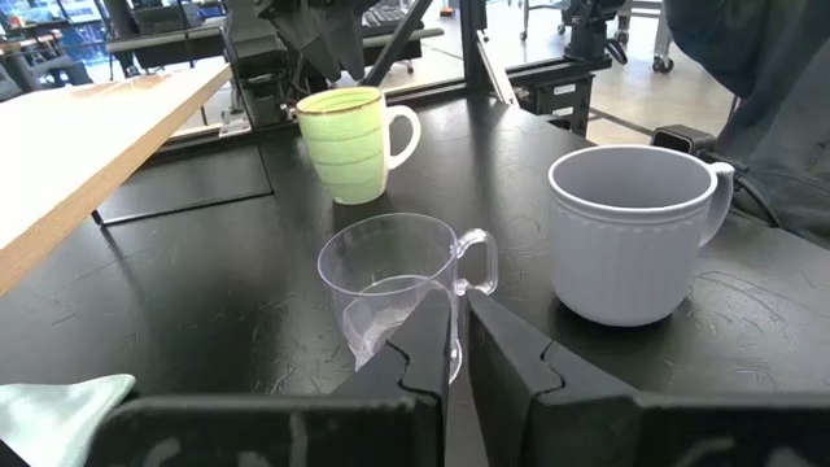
Moving the lime-green mug over to the light blue cloth at <53, 414> requires a horizontal shift in the frame to the left.
Horizontal side of the fingertips where the handle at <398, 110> appears: left
toward the light blue cloth at <53, 414>, the camera-relative depth direction for the lime-green mug: closer
The handle is the target; the vertical direction the light blue cloth at <53, 414> needs to travel in the image is up.
